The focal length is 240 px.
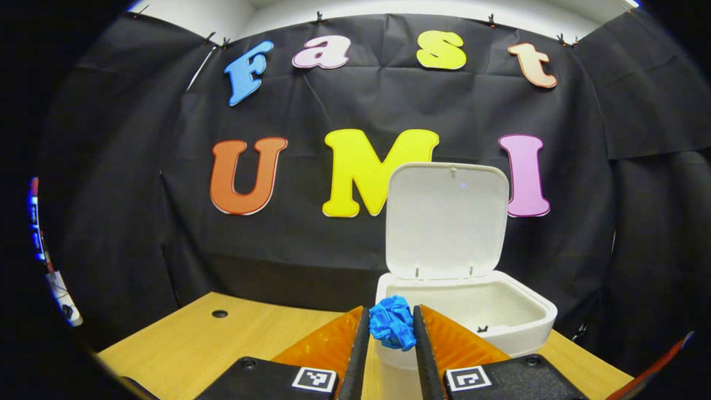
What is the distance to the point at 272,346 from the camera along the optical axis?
0.428 m

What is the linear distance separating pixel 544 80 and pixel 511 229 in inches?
25.48

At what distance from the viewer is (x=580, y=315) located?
1.579 feet

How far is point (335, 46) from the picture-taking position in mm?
722

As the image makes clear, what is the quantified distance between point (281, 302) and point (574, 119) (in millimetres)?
1201

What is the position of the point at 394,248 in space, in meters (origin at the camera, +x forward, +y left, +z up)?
(0.325, -0.053, -0.077)

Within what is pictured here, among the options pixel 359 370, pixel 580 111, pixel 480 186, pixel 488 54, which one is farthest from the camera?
pixel 488 54

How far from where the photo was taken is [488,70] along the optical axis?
2.074 feet

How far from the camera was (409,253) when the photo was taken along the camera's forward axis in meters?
0.322

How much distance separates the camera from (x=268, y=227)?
676mm

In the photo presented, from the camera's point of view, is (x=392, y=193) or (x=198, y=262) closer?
(x=392, y=193)

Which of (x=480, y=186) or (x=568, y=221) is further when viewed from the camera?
(x=568, y=221)

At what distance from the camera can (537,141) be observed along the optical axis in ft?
1.822

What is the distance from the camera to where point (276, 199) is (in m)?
0.688

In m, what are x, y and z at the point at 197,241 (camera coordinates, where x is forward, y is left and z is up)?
(0.685, 0.556, -0.152)

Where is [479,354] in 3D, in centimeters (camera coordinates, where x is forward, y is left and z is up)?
(7.0, -4.9, -7.4)

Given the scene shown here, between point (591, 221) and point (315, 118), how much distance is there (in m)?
0.980

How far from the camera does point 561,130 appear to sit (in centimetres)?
54.3

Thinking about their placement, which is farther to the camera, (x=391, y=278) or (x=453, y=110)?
(x=453, y=110)

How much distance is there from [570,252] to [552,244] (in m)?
0.081

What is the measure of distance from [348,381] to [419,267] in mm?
278

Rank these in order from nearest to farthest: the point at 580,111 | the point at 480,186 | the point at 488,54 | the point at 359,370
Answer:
the point at 359,370 < the point at 480,186 < the point at 580,111 < the point at 488,54

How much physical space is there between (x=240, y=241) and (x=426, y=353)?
2.347 feet
